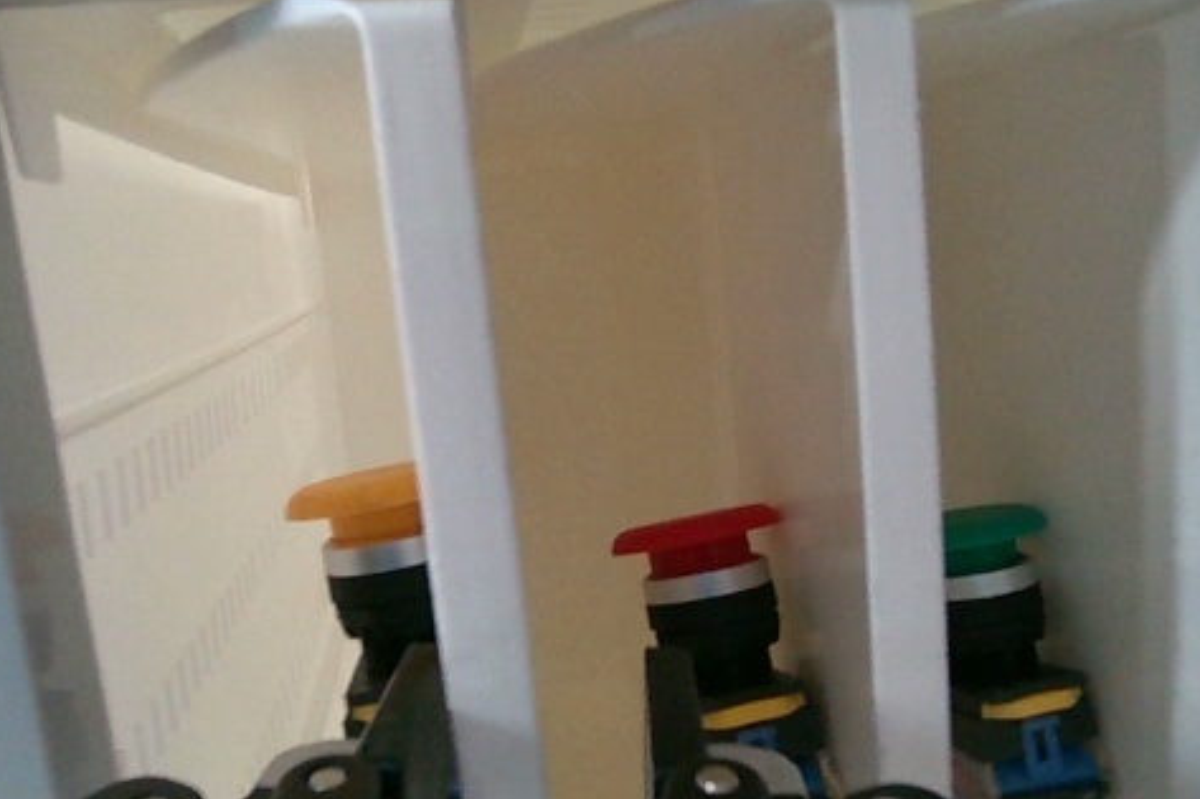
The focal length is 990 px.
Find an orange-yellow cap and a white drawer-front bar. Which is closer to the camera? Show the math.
Orange-yellow cap: pixel (361, 503), depth: about 19.0 cm
White drawer-front bar: pixel (450, 381), depth: about 12.9 cm
Comparison: 12.9 < 19.0
Closer to the camera: white drawer-front bar
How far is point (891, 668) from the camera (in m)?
0.160
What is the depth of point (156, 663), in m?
0.192
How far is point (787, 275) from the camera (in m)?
0.189
